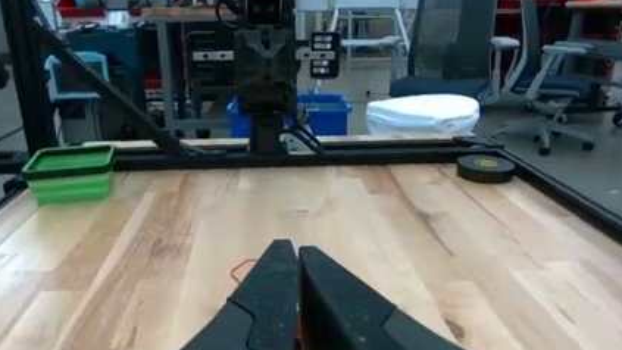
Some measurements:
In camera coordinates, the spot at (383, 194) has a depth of 65.1 cm.
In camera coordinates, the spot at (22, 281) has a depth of 42.2 cm.
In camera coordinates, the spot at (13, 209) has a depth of 57.6 cm.
